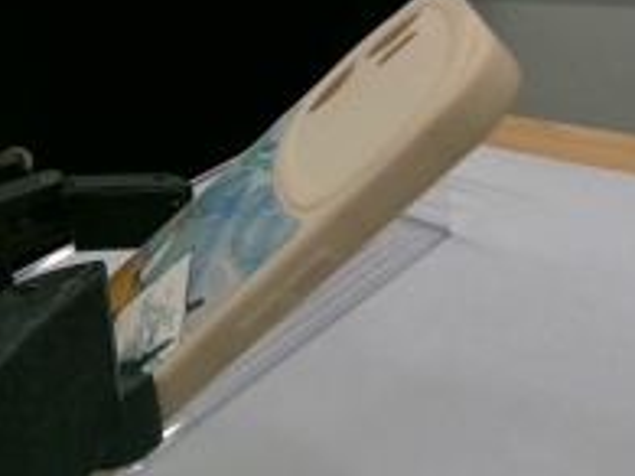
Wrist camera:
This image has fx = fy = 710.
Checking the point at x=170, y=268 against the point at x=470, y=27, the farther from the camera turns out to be the point at x=170, y=268.
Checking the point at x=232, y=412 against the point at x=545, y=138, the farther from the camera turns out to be the point at x=545, y=138.
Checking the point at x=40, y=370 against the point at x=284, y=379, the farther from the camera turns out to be the point at x=284, y=379.
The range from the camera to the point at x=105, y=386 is 8.9 cm.
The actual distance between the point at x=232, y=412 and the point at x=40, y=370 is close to 29.3 cm.
